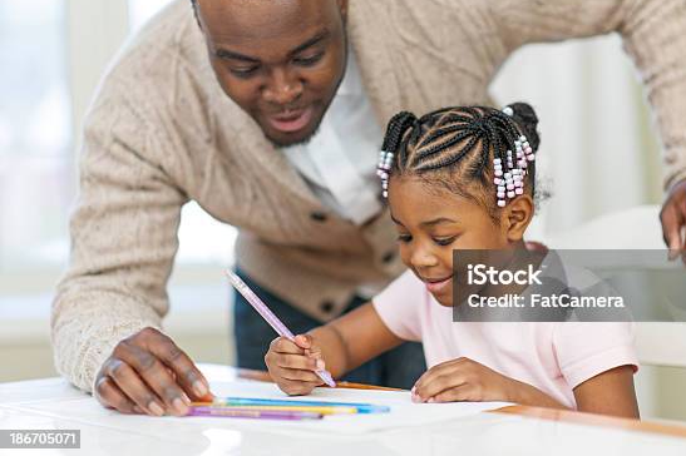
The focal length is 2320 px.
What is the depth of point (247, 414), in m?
2.093
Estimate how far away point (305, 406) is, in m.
2.131
